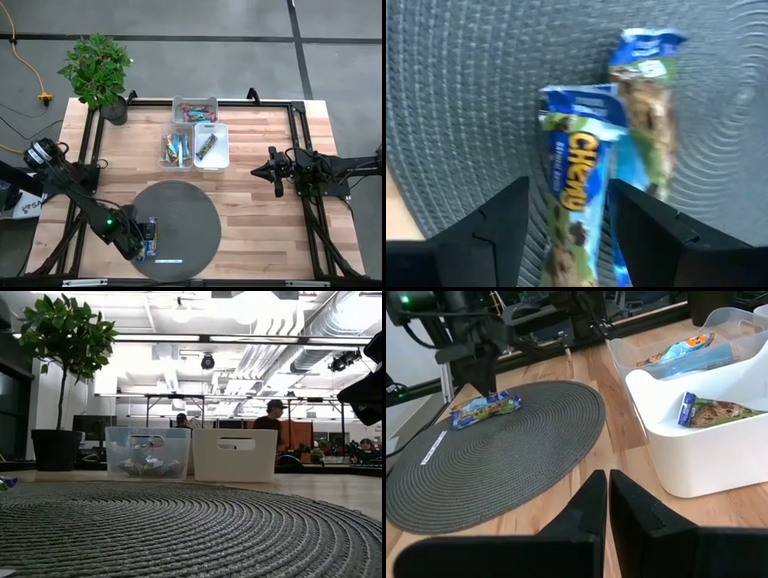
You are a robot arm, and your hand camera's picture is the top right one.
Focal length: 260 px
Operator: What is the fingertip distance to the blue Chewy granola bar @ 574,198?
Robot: Close to 0.3 cm.
